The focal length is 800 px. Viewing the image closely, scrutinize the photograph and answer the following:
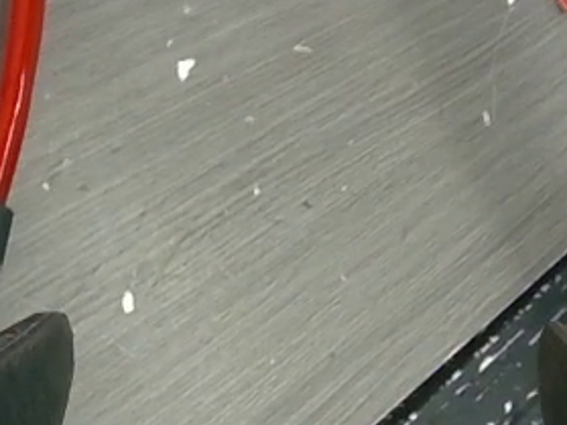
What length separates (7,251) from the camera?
308mm

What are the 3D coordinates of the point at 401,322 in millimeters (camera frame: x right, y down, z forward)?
(60, 56, 402)

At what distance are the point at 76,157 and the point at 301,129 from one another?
111 mm

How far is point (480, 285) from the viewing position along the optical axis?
1.420ft

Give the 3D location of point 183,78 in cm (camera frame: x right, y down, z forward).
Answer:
(-4.4, -5.9, 35.7)

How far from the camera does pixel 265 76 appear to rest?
0.379 metres

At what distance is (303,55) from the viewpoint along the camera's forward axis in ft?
1.287

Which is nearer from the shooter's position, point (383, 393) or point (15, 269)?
point (15, 269)

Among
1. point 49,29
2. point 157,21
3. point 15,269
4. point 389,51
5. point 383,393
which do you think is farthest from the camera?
point 389,51

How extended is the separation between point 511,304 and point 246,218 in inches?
6.79

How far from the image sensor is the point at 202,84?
1.186 ft

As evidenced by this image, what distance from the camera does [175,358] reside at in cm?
33.7

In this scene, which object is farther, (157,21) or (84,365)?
(157,21)

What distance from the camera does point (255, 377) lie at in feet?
1.166

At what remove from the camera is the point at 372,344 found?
39.1cm

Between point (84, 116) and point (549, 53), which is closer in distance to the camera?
point (84, 116)

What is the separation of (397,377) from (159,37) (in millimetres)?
198

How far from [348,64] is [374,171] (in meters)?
0.056

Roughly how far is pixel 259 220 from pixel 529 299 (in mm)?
182

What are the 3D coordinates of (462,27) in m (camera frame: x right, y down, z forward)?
(0.102, -0.104, 0.452)

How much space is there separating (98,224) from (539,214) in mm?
264

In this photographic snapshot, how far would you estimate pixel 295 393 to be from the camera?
0.365 metres

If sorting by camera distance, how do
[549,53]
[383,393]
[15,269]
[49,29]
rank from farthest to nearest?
1. [549,53]
2. [383,393]
3. [49,29]
4. [15,269]
